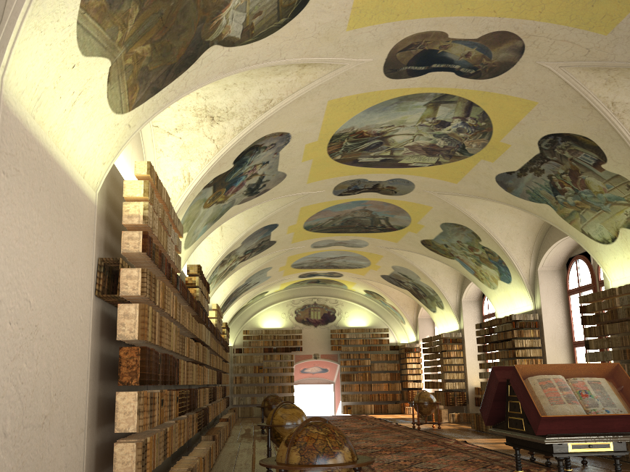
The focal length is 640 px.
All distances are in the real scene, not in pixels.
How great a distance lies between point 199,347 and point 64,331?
9.75 metres

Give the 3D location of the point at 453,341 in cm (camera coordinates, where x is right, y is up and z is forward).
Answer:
(606, -463, 2825)

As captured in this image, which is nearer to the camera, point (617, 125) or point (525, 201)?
point (617, 125)

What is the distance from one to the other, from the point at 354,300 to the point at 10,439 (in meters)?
33.7

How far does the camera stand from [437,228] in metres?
22.4

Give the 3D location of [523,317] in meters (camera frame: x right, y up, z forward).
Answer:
(6.64, -2.61, 20.66)

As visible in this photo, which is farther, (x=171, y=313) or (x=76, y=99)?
(x=171, y=313)

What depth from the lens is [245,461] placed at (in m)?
15.3

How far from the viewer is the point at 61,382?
6.40 m

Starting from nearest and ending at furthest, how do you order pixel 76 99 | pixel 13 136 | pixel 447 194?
pixel 13 136 → pixel 76 99 → pixel 447 194

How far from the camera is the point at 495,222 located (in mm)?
20286

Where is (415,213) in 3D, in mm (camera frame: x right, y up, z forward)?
(3366, 737, 21602)

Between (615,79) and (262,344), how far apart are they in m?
27.6

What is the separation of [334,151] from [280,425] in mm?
6615

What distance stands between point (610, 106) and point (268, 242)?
1334cm

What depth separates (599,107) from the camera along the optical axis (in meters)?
12.4

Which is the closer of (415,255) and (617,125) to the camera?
(617,125)

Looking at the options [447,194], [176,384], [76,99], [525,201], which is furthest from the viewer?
[447,194]

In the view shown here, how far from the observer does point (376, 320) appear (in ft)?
125

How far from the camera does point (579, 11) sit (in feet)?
33.2

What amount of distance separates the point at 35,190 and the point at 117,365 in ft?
14.7

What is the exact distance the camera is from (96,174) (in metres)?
7.73

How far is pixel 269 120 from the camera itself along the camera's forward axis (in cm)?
1226
